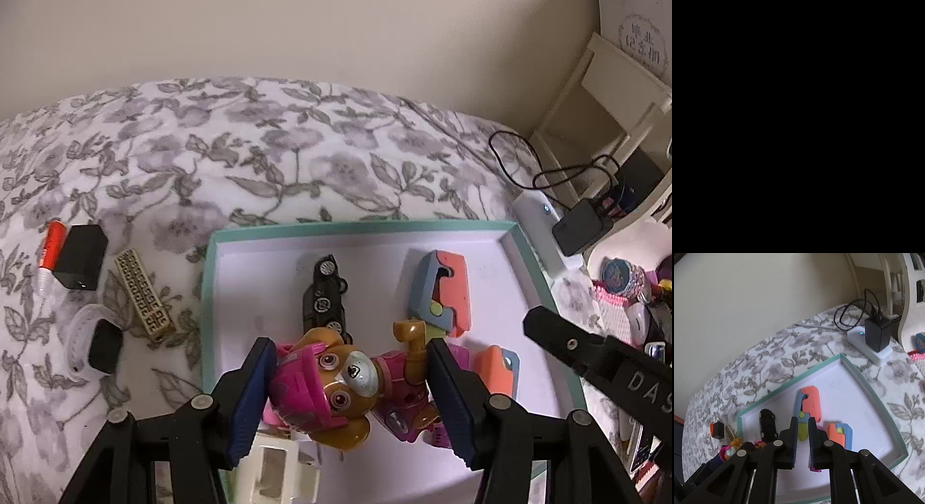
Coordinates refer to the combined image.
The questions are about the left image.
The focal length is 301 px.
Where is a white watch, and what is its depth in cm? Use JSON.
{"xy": [95, 347], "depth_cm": 14.4}
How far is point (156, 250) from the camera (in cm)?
21.8
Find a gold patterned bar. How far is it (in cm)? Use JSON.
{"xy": [144, 292], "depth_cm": 18.5}
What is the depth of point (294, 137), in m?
0.318
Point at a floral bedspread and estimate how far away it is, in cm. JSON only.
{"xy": [251, 146], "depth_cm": 29.7}
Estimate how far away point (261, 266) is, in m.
0.229
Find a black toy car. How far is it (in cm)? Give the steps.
Position in the image: (325, 292)
Edge pixels: (302, 301), (342, 299)
Apparent size = √((342 - 302)² + (301 - 299)²) = 40 px
Physical size ≈ 2.7 cm
Depth = focal length × physical size / apparent size = 301 × 2.7 / 40 = 20.3 cm
